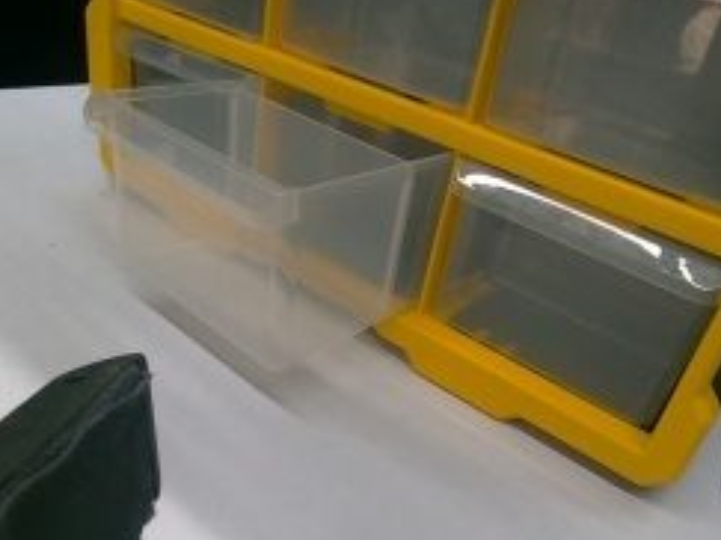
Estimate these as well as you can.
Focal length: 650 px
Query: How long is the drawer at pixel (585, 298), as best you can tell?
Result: 4.3 inches
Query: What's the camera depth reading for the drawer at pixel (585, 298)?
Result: 10.5 inches
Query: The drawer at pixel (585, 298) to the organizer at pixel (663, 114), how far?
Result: 3.0 inches
